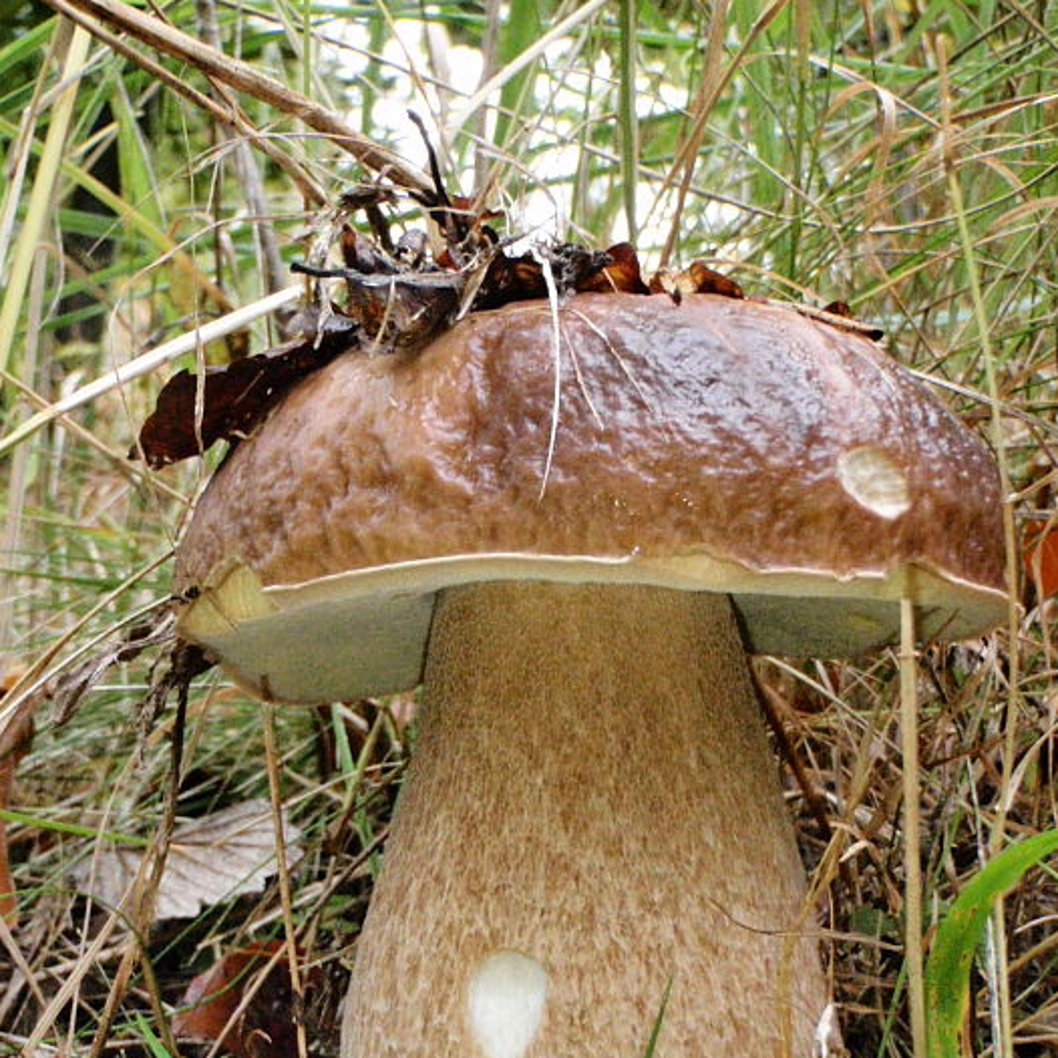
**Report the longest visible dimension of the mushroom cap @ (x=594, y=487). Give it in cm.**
10.8 cm

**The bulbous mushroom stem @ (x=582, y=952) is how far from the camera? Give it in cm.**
24.7 cm

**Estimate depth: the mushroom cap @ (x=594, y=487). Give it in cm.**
20.9 cm

